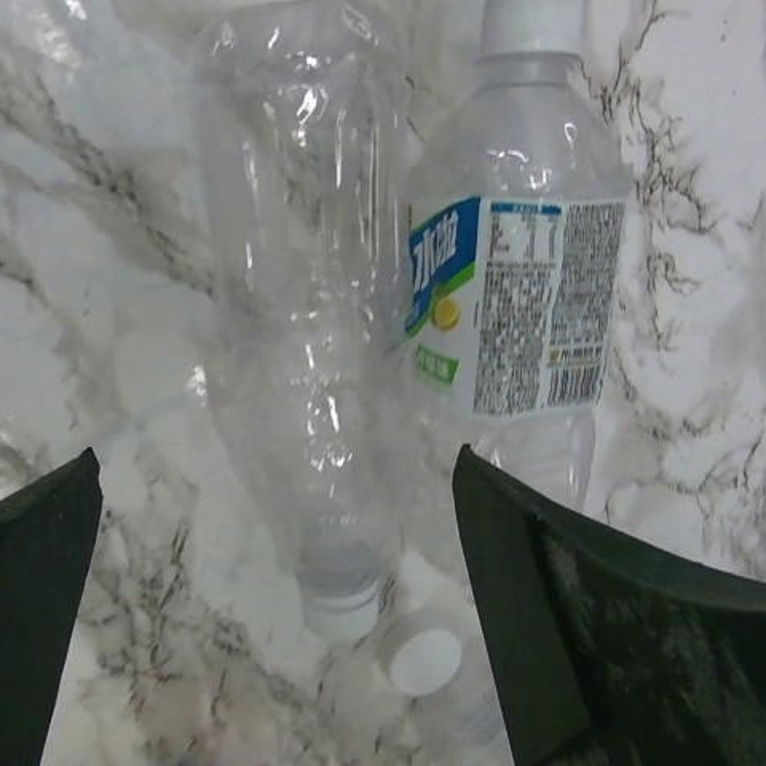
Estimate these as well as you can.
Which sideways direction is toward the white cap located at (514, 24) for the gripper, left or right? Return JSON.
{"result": "right"}
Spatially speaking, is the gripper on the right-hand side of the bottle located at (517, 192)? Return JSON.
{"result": false}
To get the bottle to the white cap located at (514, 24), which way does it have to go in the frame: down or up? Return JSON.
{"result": "up"}
